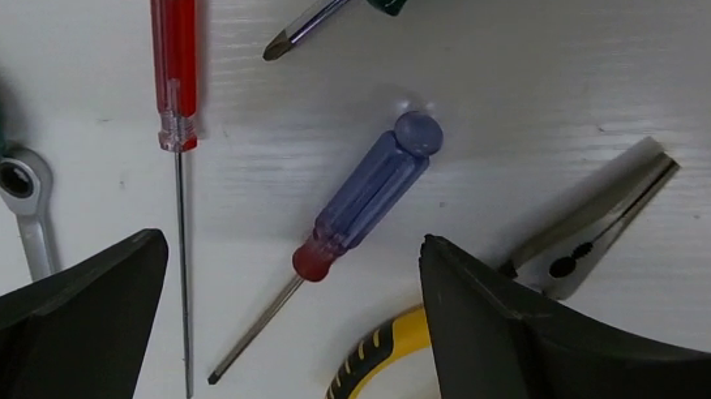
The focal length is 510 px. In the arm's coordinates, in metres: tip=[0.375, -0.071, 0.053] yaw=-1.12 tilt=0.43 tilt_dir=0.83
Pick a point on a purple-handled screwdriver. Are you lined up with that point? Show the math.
Purple-handled screwdriver: pixel (368, 196)
Where the gripper would land: (309, 187)
Offset right in the picture ~ 0.022 m
Offset up in the picture ~ 0.004 m
Picture right, in the arm's axes = (cos(yaw), sin(yaw)) = (cos(-1.12), sin(-1.12)) = (0.436, -0.900)
Picture up, in the arm's axes = (-sin(yaw), cos(yaw)) = (0.900, 0.436)
Move = offset right * picture right + offset up * picture up = 0.022 * (0.436, -0.900) + 0.004 * (0.900, 0.436) = (0.013, -0.018) m
Goal = tip + move = (0.375, -0.071) + (0.013, -0.018) = (0.388, -0.089) m
Length of the move = sqrt(0.013**2 + (-0.018)**2) = 0.022 m
Lined up (within 0.02 m)? 0.022 >= 0.02, so no
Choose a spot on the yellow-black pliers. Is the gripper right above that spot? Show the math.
Yellow-black pliers: pixel (377, 364)
Where the gripper would land: (309, 187)
Offset right in the picture ~ 0.029 m
Offset up in the picture ~ -0.073 m
Picture right, in the arm's axes = (cos(yaw), sin(yaw)) = (cos(-1.12), sin(-1.12)) = (0.436, -0.900)
Picture up, in the arm's axes = (-sin(yaw), cos(yaw)) = (0.900, 0.436)
Move = offset right * picture right + offset up * picture up = 0.029 * (0.436, -0.900) + (-0.073) * (0.900, 0.436) = (-0.053, -0.058) m
Goal = tip + move = (0.375, -0.071) + (-0.053, -0.058) = (0.322, -0.129) m
Length of the move = sqrt((-0.053)**2 + (-0.058)**2) = 0.079 m
Lined up (within 0.02 m)? 0.079 >= 0.02, so no
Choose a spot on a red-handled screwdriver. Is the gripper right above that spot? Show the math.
Red-handled screwdriver: pixel (175, 64)
Where the gripper would land: (309, 187)
Offset right in the picture ~ -0.039 m
Offset up in the picture ~ 0.045 m
Picture right, in the arm's axes = (cos(yaw), sin(yaw)) = (cos(-1.12), sin(-1.12)) = (0.436, -0.900)
Picture up, in the arm's axes = (-sin(yaw), cos(yaw)) = (0.900, 0.436)
Move = offset right * picture right + offset up * picture up = -0.039 * (0.436, -0.900) + 0.045 * (0.900, 0.436) = (0.023, 0.055) m
Goal = tip + move = (0.375, -0.071) + (0.023, 0.055) = (0.398, -0.016) m
Length of the move = sqrt(0.023**2 + 0.055**2) = 0.060 m
Lined up (within 0.02 m)? 0.060 >= 0.02, so no
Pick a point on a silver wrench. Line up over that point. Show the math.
Silver wrench: pixel (24, 201)
Where the gripper would land: (309, 187)
Offset right in the picture ~ -0.113 m
Offset up in the picture ~ -0.014 m
Picture right, in the arm's axes = (cos(yaw), sin(yaw)) = (cos(-1.12), sin(-1.12)) = (0.436, -0.900)
Picture up, in the arm's axes = (-sin(yaw), cos(yaw)) = (0.900, 0.436)
Move = offset right * picture right + offset up * picture up = -0.113 * (0.436, -0.900) + (-0.014) * (0.900, 0.436) = (-0.062, 0.096) m
Goal = tip + move = (0.375, -0.071) + (-0.062, 0.096) = (0.313, 0.025) m
Length of the move = sqrt((-0.062)**2 + 0.096**2) = 0.114 m
Already lined up (within 0.02 m)? 0.114 >= 0.02, so no
